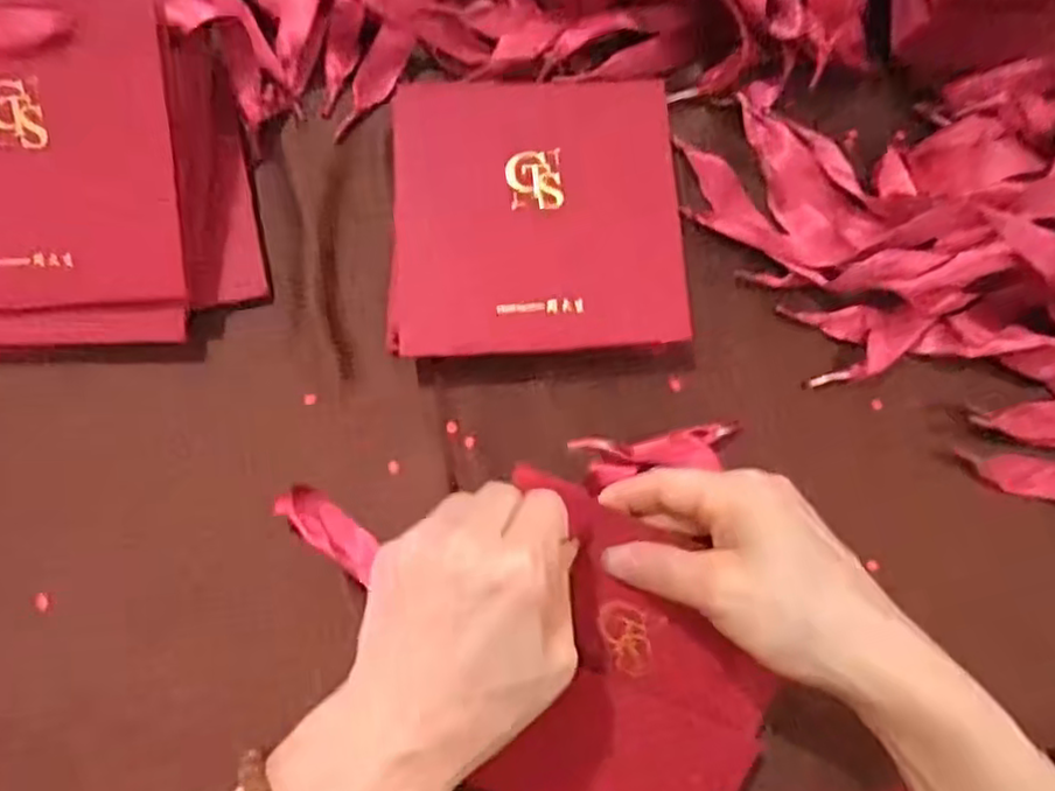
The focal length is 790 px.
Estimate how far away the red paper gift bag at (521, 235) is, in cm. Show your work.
Edges: (392, 218), (680, 218)
Real size ≈ 14.5 cm
Apparent size = 680 - 392 = 288 px
Depth = focal length · real size / apparent size = 790 · 14.5 / 288 = 39.8 cm
